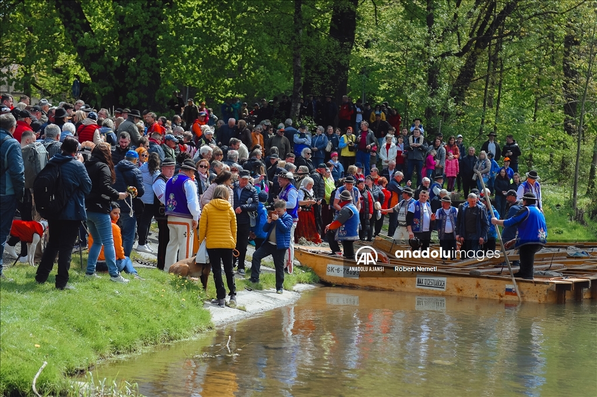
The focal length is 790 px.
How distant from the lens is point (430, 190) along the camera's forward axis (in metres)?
23.8

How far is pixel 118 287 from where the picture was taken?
467 inches

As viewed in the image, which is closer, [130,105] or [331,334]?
[331,334]

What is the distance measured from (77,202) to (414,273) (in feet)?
30.6

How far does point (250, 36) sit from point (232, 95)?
7.94 metres

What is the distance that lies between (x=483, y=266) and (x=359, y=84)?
15.9 m

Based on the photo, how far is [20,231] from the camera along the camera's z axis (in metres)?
12.3

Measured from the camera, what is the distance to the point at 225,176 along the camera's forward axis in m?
13.5

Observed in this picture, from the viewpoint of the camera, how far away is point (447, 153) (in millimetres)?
26844

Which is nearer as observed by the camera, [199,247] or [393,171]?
[199,247]

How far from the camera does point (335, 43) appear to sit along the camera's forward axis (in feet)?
97.5

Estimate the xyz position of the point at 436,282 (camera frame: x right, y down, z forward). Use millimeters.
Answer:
(3103, 1881, 17641)

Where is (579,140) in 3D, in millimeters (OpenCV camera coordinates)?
(11249, -2336, 31547)

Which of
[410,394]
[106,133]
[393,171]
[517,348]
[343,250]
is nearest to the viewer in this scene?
[410,394]

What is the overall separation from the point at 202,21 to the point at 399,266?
14917 millimetres

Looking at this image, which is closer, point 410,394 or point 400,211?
point 410,394

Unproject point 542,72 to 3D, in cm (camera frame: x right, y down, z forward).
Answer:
(1058, -546, 3412)

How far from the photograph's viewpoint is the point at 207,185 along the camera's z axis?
50.9 feet

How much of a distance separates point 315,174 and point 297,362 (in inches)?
460

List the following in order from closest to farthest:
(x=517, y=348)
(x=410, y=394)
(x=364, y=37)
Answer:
(x=410, y=394) < (x=517, y=348) < (x=364, y=37)

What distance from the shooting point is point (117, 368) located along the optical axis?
31.8ft

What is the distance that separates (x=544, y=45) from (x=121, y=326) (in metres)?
27.5

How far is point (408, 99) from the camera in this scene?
3000 centimetres
